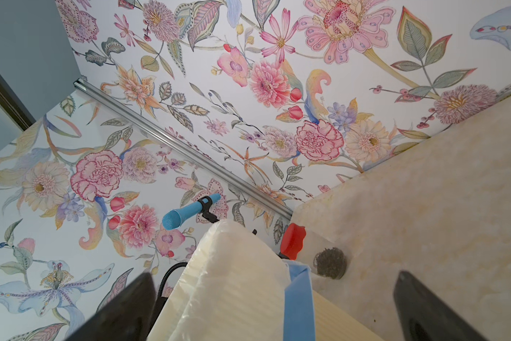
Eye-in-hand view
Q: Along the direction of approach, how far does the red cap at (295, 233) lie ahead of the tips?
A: about 33.0 cm
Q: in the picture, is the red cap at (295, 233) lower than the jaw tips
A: no
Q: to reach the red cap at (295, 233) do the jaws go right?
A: yes
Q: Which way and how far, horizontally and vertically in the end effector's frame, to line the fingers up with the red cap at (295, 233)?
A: 4.2 cm to the right, 29.1 cm down
